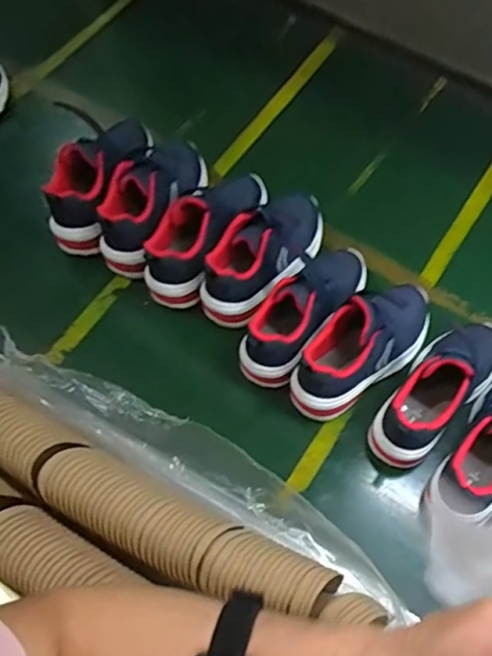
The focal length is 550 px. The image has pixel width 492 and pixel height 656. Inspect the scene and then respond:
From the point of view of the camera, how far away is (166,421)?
542 mm

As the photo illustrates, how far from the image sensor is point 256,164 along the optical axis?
876 millimetres

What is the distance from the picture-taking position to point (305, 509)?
0.521 m

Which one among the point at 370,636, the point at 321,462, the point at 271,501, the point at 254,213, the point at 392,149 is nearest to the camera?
the point at 370,636

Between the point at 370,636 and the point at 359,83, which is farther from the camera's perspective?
the point at 359,83

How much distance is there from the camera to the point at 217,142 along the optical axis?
3.024 feet

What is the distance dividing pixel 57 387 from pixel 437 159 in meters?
0.688

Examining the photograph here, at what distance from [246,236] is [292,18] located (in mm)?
495

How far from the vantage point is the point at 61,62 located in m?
1.032

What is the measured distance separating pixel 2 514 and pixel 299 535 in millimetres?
269

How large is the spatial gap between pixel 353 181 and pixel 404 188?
0.304ft

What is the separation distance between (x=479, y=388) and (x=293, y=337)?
0.775 feet

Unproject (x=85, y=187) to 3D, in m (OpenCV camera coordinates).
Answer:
(-0.193, -0.165, 0.781)

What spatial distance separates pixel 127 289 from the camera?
78.0 centimetres

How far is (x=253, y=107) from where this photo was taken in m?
0.944

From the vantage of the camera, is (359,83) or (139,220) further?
(359,83)

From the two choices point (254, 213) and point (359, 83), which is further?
point (359, 83)

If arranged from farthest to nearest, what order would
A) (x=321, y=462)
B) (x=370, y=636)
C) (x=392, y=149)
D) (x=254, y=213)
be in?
(x=392, y=149), (x=254, y=213), (x=321, y=462), (x=370, y=636)

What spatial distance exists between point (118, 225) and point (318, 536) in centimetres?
43.6

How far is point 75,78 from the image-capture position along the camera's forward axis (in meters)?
1.066

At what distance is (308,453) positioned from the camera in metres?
0.644

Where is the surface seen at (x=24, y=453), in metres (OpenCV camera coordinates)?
(-0.198, 0.120, 0.526)

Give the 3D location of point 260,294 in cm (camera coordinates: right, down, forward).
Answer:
(2.4, -3.5, 73.0)
